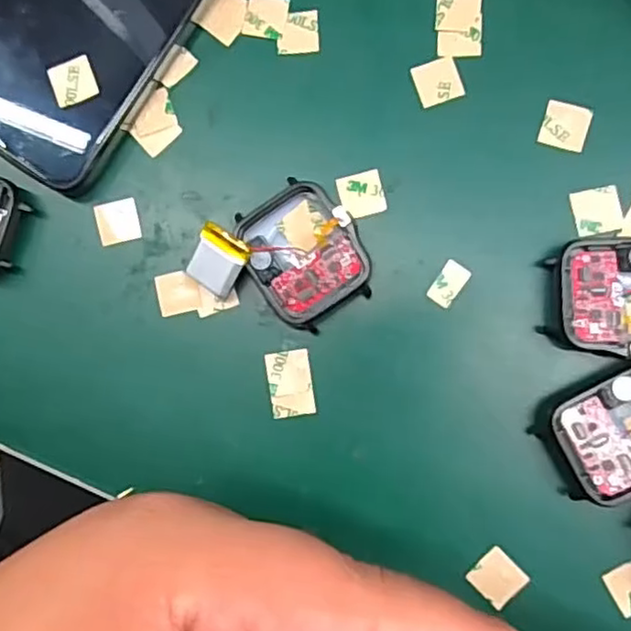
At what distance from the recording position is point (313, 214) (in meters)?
0.233

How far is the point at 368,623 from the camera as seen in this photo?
12.2 cm

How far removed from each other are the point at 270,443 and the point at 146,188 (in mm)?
104

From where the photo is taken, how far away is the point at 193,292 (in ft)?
0.775

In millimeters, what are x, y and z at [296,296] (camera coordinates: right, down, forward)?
(-7, -7, 227)

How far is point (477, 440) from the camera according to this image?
0.760 feet

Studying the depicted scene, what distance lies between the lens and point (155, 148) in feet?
0.783

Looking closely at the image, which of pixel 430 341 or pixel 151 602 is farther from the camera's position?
pixel 430 341

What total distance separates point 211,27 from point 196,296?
3.93 inches

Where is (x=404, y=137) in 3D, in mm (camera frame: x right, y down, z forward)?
(32, -63, 234)

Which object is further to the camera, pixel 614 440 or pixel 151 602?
pixel 614 440

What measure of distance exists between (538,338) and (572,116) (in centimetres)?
7.8

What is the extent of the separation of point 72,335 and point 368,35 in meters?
0.154

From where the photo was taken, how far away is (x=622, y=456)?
21.8 cm

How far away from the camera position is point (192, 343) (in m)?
0.238

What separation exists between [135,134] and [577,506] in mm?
203

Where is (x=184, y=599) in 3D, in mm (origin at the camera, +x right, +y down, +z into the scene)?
(-23, 51, 117)

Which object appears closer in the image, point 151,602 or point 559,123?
point 151,602

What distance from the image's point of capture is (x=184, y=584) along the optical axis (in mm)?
118

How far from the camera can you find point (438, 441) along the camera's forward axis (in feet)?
0.761
